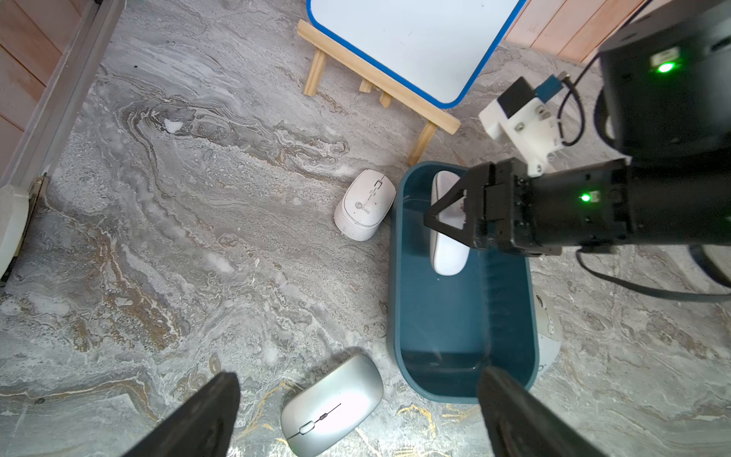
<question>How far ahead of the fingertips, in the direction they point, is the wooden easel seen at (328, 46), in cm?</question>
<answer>29.8 centimetres</answer>
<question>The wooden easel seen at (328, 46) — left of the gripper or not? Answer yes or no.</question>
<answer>yes</answer>
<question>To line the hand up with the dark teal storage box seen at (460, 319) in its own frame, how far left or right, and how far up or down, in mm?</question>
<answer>right 128 millimetres and down 153 millimetres</answer>
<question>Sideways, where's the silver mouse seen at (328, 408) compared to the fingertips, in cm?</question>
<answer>left 3.2 centimetres</answer>
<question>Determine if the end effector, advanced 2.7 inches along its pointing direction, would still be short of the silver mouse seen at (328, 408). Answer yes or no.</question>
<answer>yes</answer>
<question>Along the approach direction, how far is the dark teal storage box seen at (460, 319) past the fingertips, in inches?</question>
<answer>7.1 inches</answer>
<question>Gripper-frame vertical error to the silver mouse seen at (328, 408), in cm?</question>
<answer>down 17.7 centimetres</answer>
